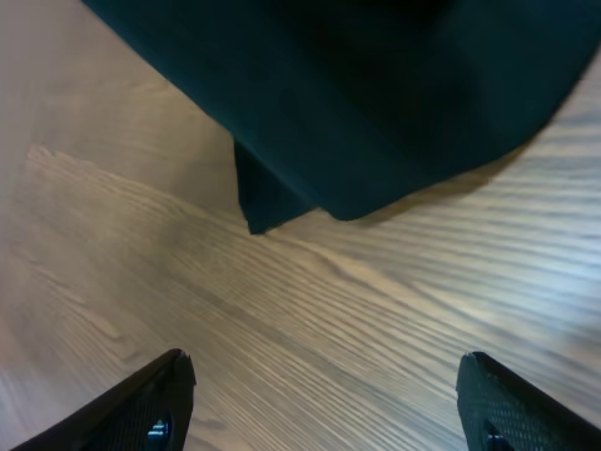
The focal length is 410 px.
<question>How far from the spot at pixel <69, 259> is the spot at pixel <571, 325> (inches)?</question>
<answer>22.9</answer>
<question>Which is further off, the spot at pixel <571, 325> or the spot at pixel <100, 97>?</question>
<answer>spot at pixel <100, 97></answer>
<question>does the spot at pixel <525, 51> exceed 4.9 inches in distance from the camera</question>
<answer>yes</answer>
<question>Depth to the spot at pixel <483, 208>, please. Measure in inches.</question>
<answer>9.4</answer>
<question>Which is nearest the camera out of the spot at pixel <38, 218> and the spot at pixel <468, 307>?</question>
<answer>spot at pixel <468, 307></answer>
<question>What's the z-distance of the spot at pixel <69, 259> from the camera (inches)?</question>
<answer>22.3</answer>
